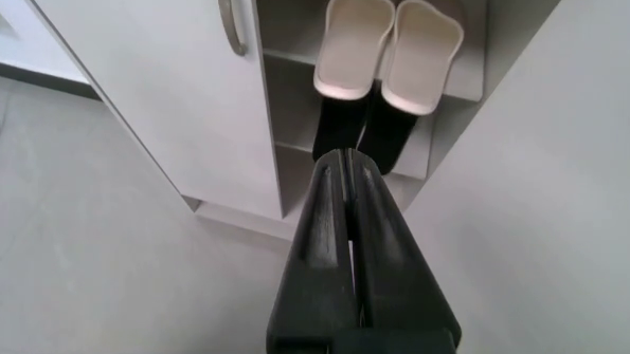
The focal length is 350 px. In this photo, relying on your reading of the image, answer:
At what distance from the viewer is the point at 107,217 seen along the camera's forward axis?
40.23 inches

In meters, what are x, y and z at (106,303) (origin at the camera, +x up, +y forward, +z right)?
(-0.342, 0.933, -0.561)

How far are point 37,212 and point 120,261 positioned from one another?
32.0 centimetres

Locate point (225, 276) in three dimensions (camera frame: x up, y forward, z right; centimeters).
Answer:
(-27.0, 94.2, -24.5)

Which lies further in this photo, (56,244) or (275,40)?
(56,244)

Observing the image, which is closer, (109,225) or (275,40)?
(275,40)

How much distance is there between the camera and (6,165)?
1.113m

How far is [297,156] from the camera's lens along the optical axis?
920mm

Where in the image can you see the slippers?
(418, 59)

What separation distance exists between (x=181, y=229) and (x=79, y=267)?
29.5 centimetres

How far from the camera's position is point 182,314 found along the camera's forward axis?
0.914 meters

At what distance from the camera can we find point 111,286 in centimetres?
94.8

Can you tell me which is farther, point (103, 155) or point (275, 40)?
point (103, 155)

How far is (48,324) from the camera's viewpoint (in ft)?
3.026

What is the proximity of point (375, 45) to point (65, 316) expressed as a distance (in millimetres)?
1037

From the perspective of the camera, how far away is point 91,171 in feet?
3.567

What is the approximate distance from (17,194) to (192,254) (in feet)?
1.965

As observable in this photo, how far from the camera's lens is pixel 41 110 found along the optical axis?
116.9 centimetres
